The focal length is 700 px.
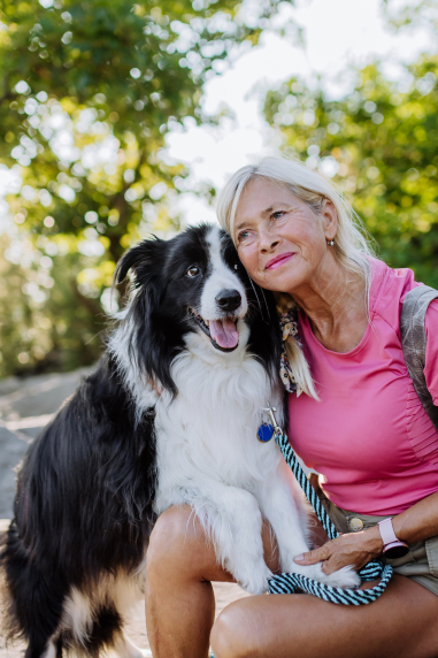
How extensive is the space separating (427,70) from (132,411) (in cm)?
1003

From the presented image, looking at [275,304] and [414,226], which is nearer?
[275,304]

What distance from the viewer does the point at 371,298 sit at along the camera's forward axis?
198cm

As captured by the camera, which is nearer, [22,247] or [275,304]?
[275,304]

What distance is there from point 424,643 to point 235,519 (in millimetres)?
611

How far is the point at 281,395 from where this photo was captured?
7.64ft

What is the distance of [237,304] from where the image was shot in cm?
227

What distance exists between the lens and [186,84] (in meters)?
4.95

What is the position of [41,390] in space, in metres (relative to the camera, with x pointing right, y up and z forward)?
(-2.16, -0.75, 8.70)

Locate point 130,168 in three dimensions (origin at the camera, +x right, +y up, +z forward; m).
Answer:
(-1.35, 2.46, 10.87)

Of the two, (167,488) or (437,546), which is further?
(167,488)

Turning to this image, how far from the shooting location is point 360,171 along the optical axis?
10.7 meters

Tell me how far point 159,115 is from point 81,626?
3.51 metres

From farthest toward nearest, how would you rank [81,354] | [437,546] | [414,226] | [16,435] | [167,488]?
[81,354] > [414,226] > [16,435] > [167,488] > [437,546]

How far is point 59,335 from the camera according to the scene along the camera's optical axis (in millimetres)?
13895

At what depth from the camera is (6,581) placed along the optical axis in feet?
8.70

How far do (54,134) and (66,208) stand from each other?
8.46ft

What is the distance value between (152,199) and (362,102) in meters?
3.54

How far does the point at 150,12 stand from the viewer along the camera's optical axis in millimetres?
6885

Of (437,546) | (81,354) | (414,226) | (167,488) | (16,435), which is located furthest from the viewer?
(81,354)

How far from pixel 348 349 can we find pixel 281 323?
294 mm

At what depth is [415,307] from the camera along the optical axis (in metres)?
1.86

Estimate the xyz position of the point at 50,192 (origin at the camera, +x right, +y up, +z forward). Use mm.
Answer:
(-2439, 1972, 10293)
